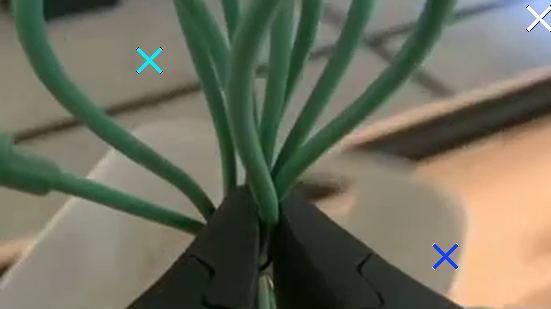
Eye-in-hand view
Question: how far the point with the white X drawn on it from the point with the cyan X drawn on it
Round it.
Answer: 6 ft

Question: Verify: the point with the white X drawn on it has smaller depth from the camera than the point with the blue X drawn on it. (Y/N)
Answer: N

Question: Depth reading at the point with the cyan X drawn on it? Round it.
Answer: 7 ft

